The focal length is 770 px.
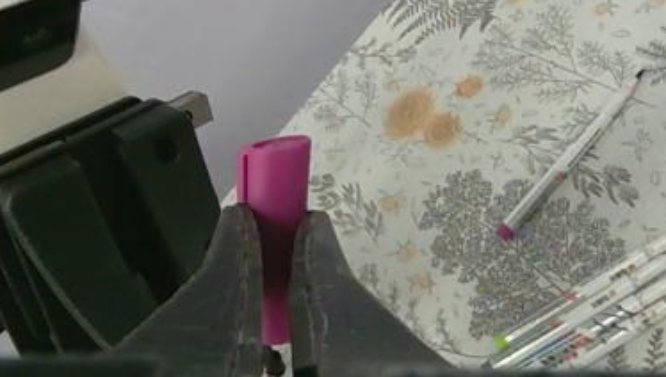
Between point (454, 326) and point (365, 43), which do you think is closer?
point (454, 326)

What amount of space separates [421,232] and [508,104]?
0.360ft

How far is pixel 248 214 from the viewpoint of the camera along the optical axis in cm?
13.6

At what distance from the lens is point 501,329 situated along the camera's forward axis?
0.479 metres

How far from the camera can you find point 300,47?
73.4 cm

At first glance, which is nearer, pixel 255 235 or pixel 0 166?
pixel 255 235

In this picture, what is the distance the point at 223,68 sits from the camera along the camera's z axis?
71.2 cm

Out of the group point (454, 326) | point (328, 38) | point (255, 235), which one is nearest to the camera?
point (255, 235)

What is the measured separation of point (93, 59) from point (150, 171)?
4.2 cm

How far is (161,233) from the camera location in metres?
0.211

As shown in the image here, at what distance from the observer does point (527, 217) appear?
498 millimetres

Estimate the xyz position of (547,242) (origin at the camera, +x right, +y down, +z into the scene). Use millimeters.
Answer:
(130, 32, 483)

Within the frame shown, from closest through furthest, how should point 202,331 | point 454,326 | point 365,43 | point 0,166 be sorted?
point 202,331 < point 0,166 < point 454,326 < point 365,43

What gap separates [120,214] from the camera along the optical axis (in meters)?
0.211

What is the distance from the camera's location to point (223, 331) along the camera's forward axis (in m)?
0.087

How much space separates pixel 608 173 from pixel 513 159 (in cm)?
6.8

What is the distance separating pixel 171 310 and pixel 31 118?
0.138m

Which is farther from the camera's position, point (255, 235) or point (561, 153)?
point (561, 153)

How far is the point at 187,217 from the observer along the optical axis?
0.705 ft

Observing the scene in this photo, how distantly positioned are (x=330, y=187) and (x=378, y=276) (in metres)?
0.106

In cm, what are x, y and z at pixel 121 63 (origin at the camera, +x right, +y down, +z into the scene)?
(-18.6, -11.1, 66.5)

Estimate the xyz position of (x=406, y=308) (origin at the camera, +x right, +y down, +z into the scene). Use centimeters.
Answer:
(4.9, 8.0, 53.2)

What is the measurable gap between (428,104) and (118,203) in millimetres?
421
